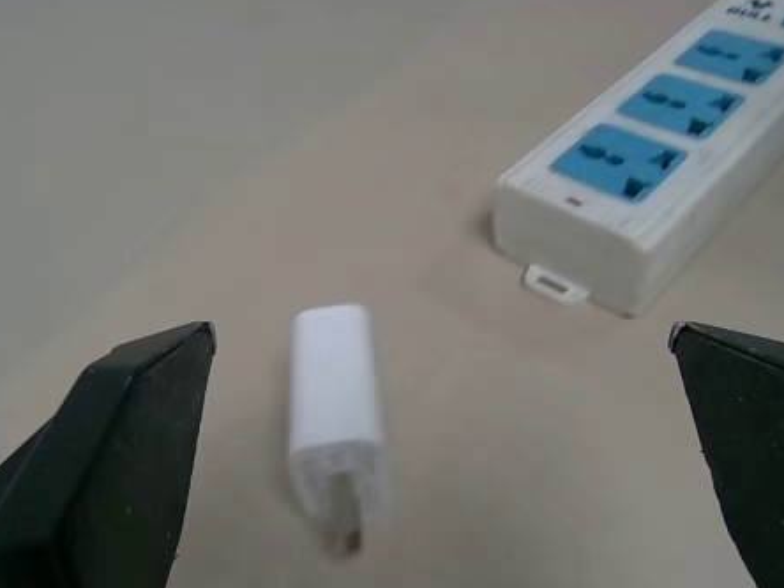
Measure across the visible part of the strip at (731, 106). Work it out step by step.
Real span: about 6.6 cm
Opposite edges: (675, 36), (776, 161)
Span in the image = sqrt((776 - 675)^2 + (161 - 36)^2) = 161 px
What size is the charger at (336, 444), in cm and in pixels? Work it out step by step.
Real span: about 7.2 cm
Opposite edges: (336, 306), (336, 555)
Span in the image = 555 - 306 = 249 px
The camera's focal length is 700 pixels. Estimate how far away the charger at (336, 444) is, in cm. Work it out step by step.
Depth = focal length * real span / span in the image = 700 * 7.2 / 249 = 20.2 cm
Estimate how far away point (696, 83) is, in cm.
26.4
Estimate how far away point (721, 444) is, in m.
0.091
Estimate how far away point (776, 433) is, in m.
0.078
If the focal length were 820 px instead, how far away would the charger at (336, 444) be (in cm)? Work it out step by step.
Depth = focal length * real span / span in the image = 820 * 7.2 / 249 = 23.7 cm
